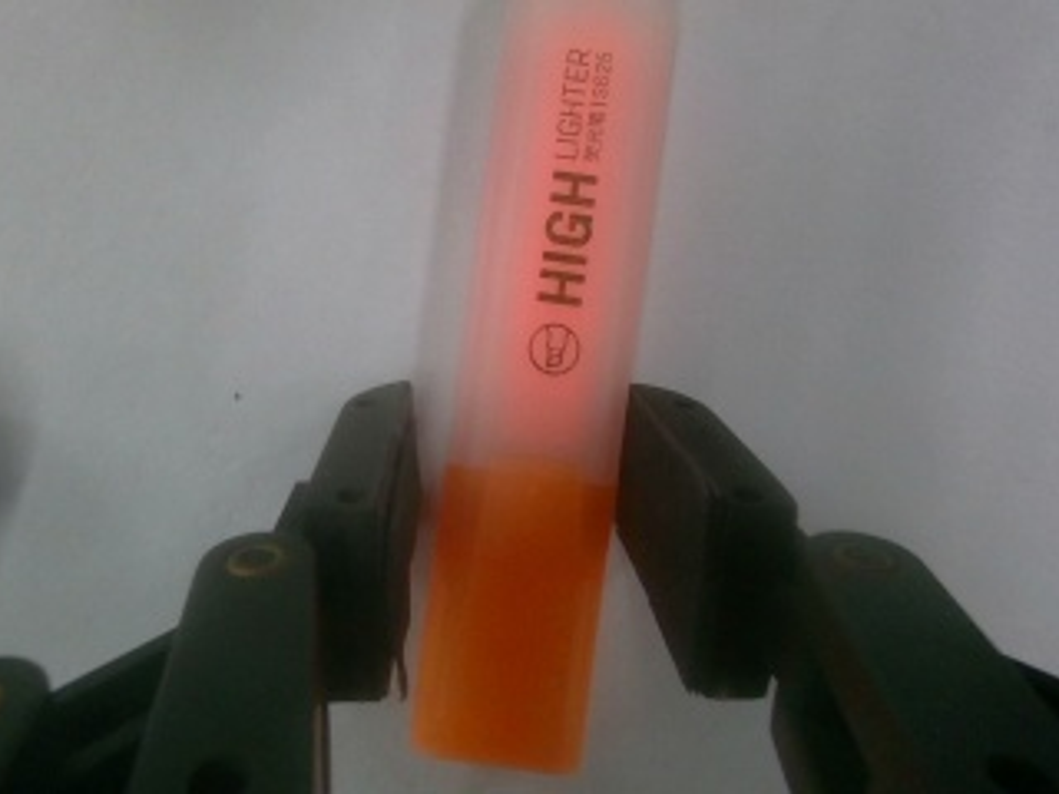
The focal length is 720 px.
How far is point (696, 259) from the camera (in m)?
0.11
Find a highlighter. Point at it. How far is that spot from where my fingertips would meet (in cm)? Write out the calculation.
Where the fingertips would meet: pixel (516, 438), depth ≈ 11.2 cm
Highlighter: pixel (524, 511), depth ≈ 8.3 cm
Ahead = object depth − fingertip depth = 8.3 − 11.2 = -2.9 cm
Right of the fingertips ≈ -0.2 cm
Down from the fingertips ≈ 0.7 cm
Total distance = √(ahead² + right² + down²) = √((-2.9)² + (-0.2)² + 0.7²) = 3.0 cm
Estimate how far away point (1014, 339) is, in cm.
11.1
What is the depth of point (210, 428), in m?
0.11
